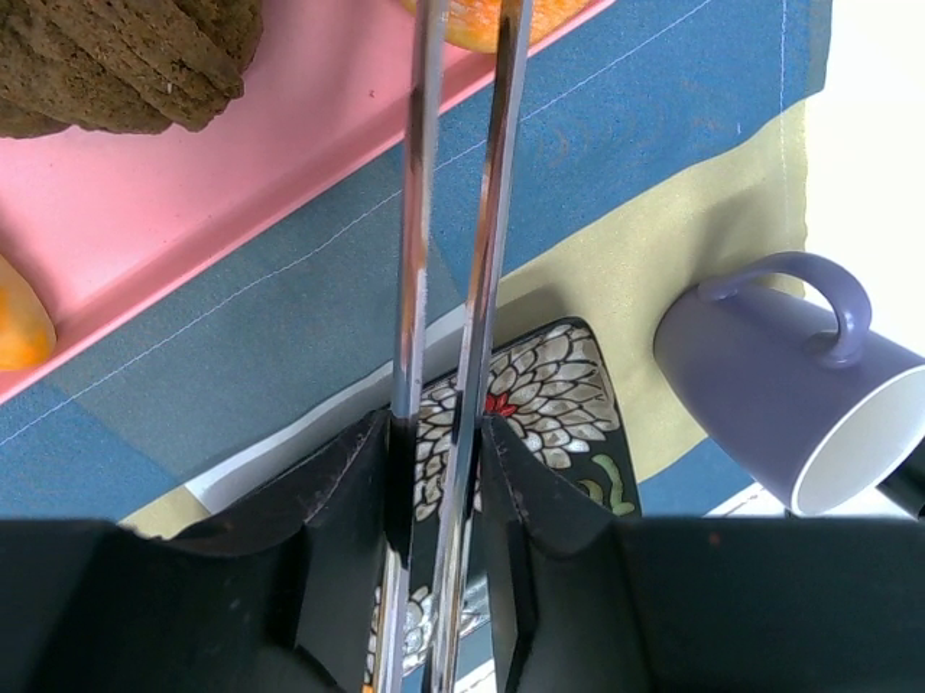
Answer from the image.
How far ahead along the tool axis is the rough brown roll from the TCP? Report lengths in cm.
4.0
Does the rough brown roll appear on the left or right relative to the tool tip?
left
